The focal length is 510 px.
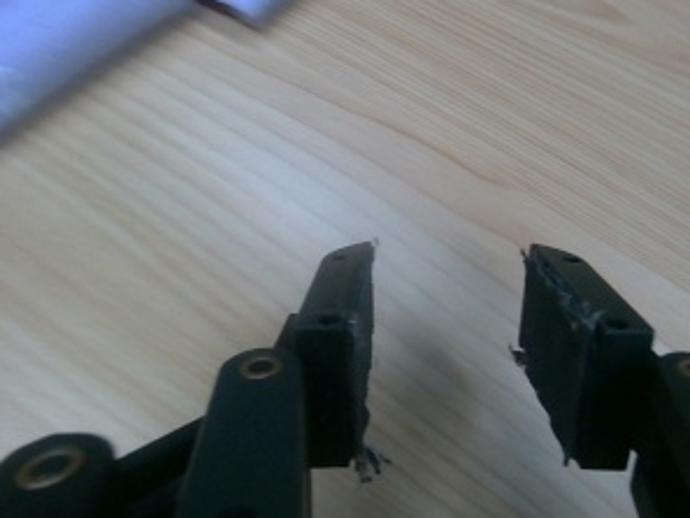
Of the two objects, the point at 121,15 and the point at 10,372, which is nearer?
the point at 10,372

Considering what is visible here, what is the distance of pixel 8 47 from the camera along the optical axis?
163 millimetres

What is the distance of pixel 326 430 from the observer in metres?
0.075

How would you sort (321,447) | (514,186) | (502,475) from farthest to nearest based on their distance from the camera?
(514,186) > (502,475) > (321,447)

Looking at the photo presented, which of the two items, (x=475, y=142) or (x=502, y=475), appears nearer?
(x=502, y=475)

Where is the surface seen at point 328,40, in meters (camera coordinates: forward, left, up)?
(0.172, 0.005, 0.073)

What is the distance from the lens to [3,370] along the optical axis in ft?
0.409

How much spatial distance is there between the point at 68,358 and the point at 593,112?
0.554 feet

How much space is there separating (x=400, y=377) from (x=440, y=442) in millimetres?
18

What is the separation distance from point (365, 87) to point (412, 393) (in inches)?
3.86

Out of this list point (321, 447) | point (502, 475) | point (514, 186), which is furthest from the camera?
point (514, 186)

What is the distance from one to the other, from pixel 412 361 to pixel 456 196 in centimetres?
5.1

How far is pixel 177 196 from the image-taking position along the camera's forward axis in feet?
0.477

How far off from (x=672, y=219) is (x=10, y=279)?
0.604ft

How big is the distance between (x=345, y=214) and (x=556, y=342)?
78 mm

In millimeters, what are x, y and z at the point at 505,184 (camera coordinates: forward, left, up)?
(149, -49, 23)

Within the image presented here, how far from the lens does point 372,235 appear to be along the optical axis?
14.1cm

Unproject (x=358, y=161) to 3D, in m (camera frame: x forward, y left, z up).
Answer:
(0.151, -0.005, 0.029)

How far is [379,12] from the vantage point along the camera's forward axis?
0.584 feet

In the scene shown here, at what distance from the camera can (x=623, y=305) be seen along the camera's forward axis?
0.071 m

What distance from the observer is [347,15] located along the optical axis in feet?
0.581

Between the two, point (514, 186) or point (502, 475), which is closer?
point (502, 475)

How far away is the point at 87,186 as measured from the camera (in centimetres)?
14.6
